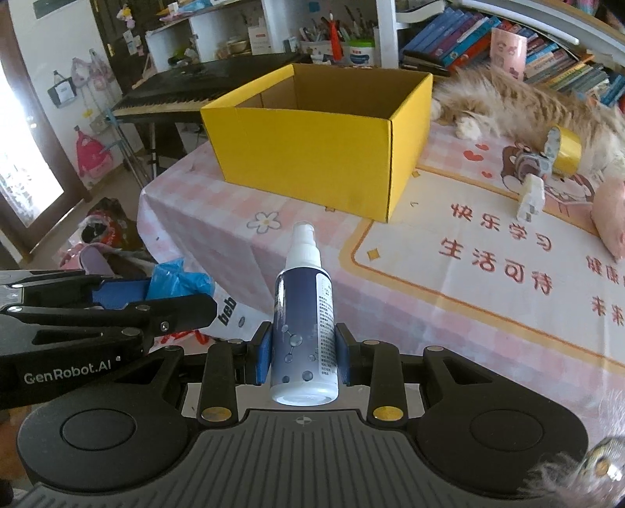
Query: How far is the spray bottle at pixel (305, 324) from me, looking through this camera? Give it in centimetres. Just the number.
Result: 12.5
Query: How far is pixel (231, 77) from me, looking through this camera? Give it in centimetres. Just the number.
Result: 72.9
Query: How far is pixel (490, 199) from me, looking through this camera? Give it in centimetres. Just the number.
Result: 30.5
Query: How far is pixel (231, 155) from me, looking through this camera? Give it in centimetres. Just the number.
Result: 34.8
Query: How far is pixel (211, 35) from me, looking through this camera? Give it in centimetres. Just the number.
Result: 91.2
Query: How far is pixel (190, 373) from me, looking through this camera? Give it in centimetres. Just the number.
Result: 8.1
